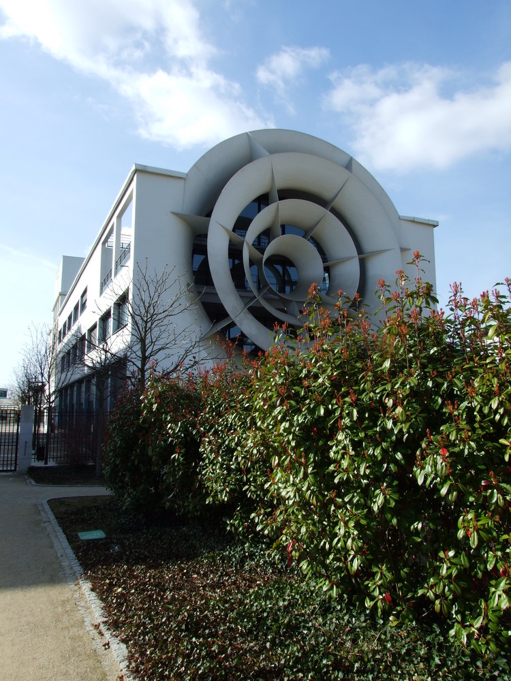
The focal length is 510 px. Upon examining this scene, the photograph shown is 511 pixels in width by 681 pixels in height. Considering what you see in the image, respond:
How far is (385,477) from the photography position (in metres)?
3.93

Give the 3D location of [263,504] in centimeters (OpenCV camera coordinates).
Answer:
(9, 188, 582)

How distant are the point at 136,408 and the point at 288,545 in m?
4.78

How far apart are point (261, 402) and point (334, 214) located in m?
26.6

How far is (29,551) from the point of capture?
7488 mm

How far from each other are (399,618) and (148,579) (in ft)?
9.81

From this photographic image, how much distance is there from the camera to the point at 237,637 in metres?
4.24

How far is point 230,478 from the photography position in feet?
20.8

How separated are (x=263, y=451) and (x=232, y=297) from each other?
18.0 m

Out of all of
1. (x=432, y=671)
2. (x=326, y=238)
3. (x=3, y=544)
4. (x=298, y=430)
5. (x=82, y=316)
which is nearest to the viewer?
(x=432, y=671)

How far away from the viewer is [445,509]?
3.88m

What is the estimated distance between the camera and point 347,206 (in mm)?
28641

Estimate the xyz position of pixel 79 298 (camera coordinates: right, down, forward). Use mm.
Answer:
(-14693, -3496, 42438)

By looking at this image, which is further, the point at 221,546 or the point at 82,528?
the point at 82,528

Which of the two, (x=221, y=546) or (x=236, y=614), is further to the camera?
(x=221, y=546)

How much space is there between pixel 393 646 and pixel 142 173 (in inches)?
915

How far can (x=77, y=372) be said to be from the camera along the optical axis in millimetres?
43062

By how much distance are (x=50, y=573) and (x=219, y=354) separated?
58.0 ft

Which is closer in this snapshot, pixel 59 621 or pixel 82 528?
pixel 59 621

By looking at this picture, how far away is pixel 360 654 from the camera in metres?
3.81

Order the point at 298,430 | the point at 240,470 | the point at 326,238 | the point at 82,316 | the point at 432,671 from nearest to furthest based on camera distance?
the point at 432,671 → the point at 298,430 → the point at 240,470 → the point at 326,238 → the point at 82,316

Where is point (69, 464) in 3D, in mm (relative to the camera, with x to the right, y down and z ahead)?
(-6594, 4376, 18000)

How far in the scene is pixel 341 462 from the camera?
13.5 feet
